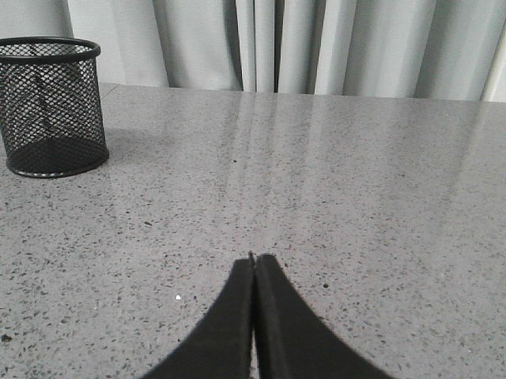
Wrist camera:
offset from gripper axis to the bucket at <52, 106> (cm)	left 15.1, up 2.1
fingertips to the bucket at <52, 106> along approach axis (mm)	199
